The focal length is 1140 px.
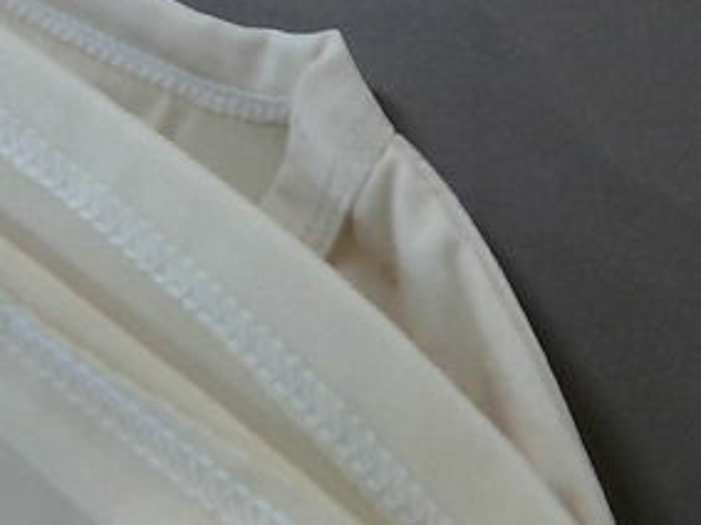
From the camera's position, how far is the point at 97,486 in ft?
0.665

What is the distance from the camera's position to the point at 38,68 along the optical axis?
215 millimetres

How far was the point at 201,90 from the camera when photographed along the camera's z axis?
0.210 metres

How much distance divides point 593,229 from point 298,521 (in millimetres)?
68

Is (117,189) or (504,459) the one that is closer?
(504,459)

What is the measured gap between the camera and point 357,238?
0.653 ft

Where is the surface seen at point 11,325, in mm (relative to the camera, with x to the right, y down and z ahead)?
(-58, 11, 210)

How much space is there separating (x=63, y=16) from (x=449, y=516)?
0.376 feet

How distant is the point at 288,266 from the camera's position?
0.655ft

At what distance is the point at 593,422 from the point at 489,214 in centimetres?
4.0

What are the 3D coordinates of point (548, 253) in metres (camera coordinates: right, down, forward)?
(0.034, -0.001, 0.195)

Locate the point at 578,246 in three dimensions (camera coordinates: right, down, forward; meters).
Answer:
(0.039, -0.003, 0.194)

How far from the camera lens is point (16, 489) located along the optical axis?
0.694ft

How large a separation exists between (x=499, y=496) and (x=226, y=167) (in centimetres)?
7.4

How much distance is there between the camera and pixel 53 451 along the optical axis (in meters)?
0.206

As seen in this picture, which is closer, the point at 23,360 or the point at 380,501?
the point at 380,501

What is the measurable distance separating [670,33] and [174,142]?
90mm

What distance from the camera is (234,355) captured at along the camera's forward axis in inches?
7.86

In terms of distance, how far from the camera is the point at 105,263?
209 millimetres

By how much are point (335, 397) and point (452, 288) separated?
0.087ft
